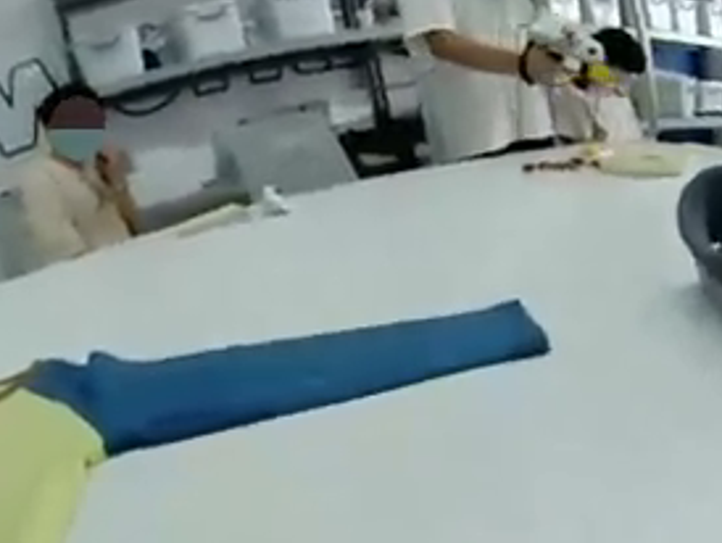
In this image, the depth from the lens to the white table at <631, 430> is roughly 27.1 cm.
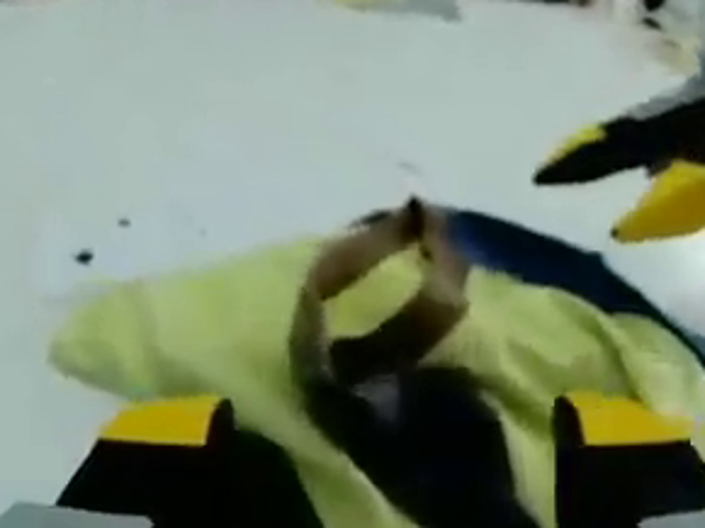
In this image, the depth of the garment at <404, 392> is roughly 16.9 cm.
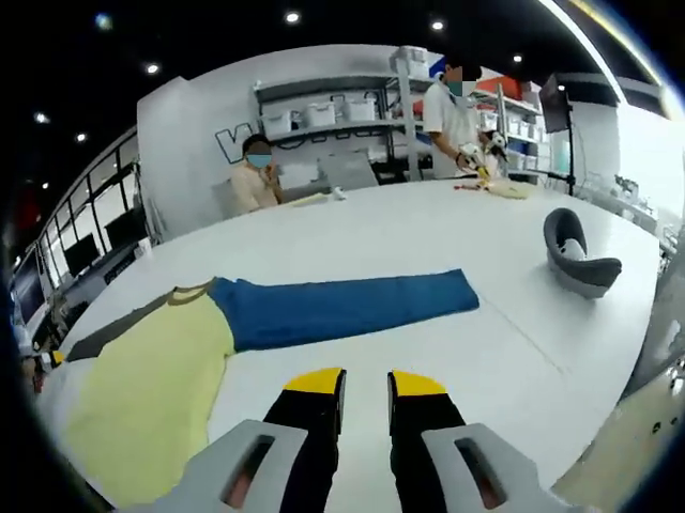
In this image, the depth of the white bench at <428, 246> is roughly 42.3 cm.
